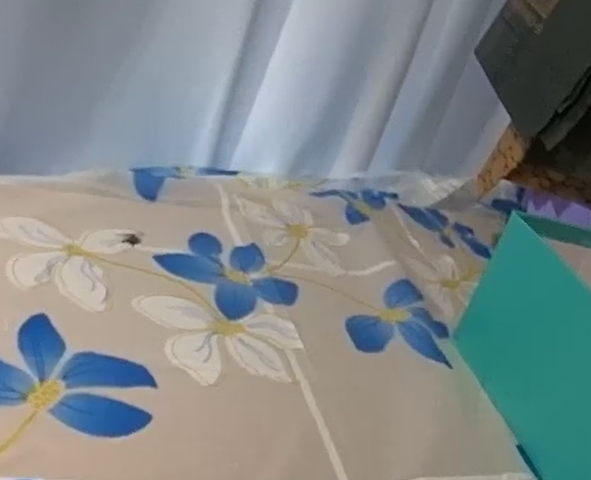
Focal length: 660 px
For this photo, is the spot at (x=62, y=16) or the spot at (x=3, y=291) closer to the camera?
the spot at (x=3, y=291)

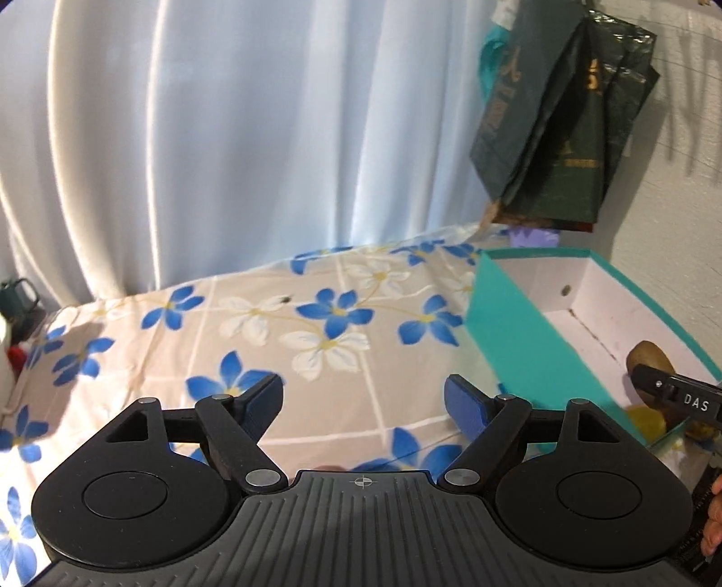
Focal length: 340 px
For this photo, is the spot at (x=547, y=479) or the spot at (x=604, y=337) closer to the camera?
the spot at (x=547, y=479)

